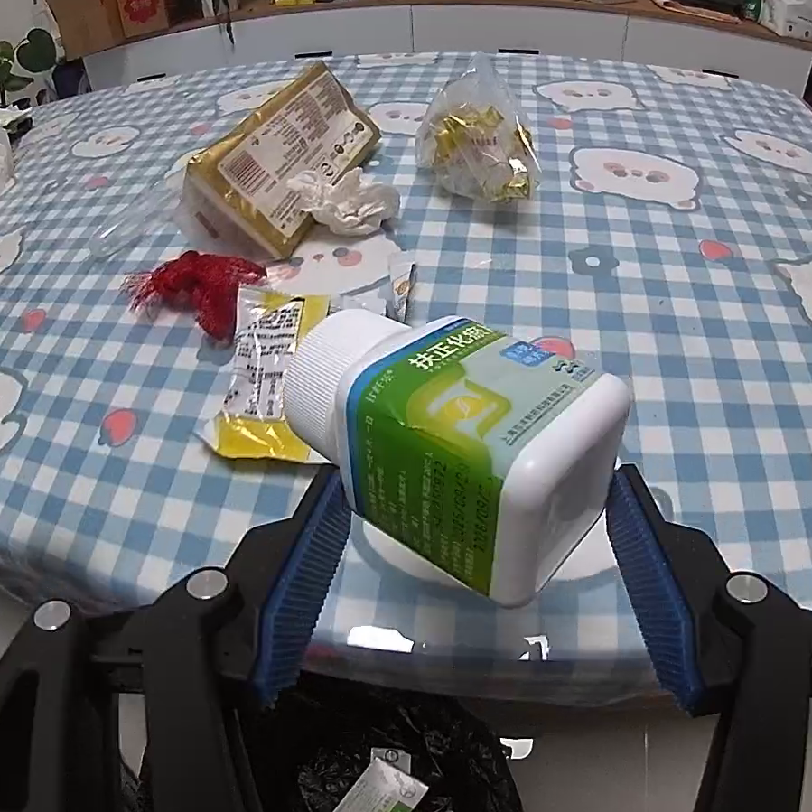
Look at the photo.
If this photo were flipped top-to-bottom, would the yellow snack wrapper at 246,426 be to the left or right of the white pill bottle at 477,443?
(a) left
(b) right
(a) left
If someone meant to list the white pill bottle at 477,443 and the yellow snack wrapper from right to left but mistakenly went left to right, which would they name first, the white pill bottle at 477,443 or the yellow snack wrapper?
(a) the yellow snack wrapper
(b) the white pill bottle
(a) the yellow snack wrapper
